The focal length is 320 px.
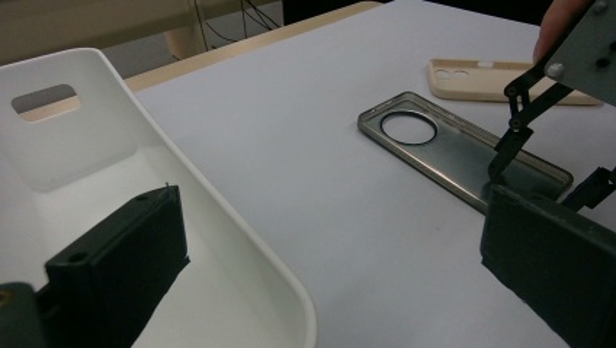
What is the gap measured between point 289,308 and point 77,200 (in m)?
0.22

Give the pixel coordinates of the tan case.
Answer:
[501,80]

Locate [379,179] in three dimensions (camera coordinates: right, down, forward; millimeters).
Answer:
(59, 4, 261)

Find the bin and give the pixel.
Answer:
(240, 245)

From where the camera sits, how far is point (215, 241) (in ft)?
0.59

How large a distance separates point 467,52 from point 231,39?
2.06 m

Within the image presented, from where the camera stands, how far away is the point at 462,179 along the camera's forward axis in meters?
0.26

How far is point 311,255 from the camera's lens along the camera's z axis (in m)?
0.21

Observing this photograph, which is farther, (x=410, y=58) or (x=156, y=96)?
(x=410, y=58)

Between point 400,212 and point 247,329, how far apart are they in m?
0.13

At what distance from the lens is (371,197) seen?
246 mm

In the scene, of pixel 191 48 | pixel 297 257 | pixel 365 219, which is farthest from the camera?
pixel 191 48

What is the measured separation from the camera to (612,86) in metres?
0.17

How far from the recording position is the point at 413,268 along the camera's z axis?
0.20m

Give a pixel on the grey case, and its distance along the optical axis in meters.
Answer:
(443,148), 0.286 meters

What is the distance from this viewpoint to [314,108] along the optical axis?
344 mm

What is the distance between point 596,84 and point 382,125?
0.538 feet

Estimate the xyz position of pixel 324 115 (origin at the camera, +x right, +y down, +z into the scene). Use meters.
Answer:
(0.018, -0.062, 0.332)

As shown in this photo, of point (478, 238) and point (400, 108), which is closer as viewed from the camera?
point (478, 238)

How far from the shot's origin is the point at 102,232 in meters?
0.07
